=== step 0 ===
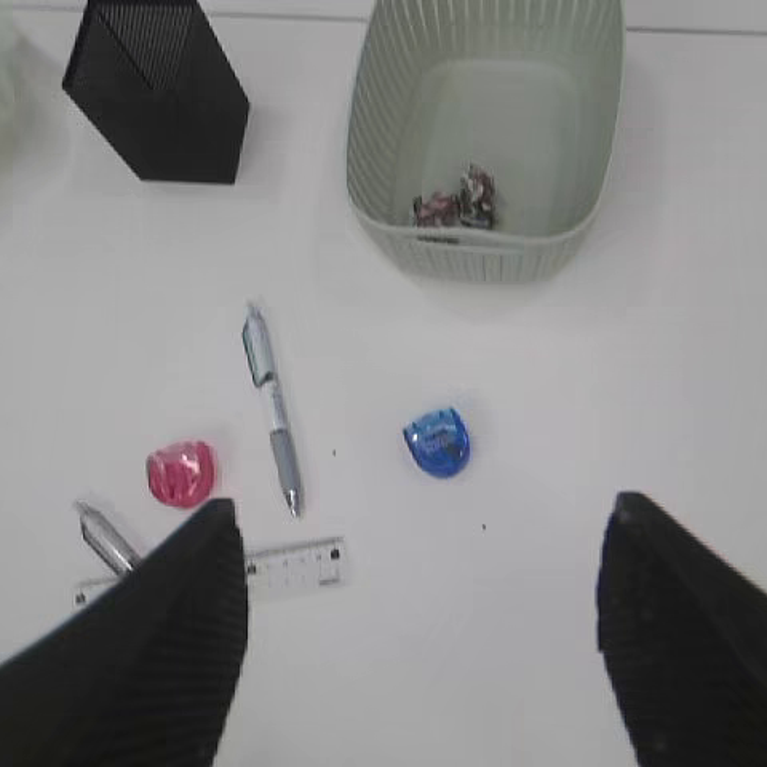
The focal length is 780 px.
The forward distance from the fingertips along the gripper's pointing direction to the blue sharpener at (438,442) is 30.8 cm.
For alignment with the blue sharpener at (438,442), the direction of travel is right.
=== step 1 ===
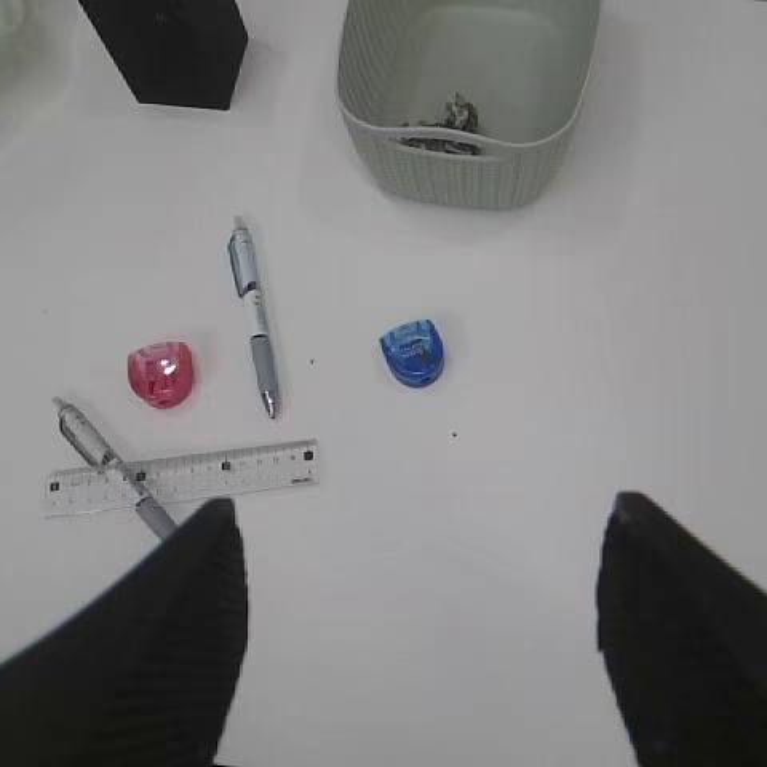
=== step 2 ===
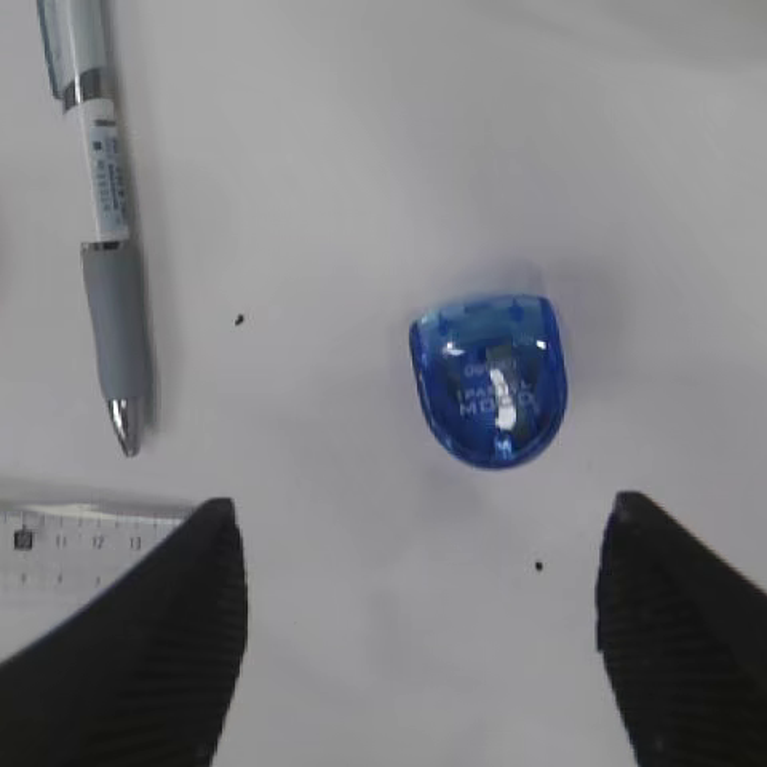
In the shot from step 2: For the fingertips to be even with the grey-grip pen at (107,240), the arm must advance 9.1 cm.
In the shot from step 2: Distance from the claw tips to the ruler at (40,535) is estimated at 14.5 cm.
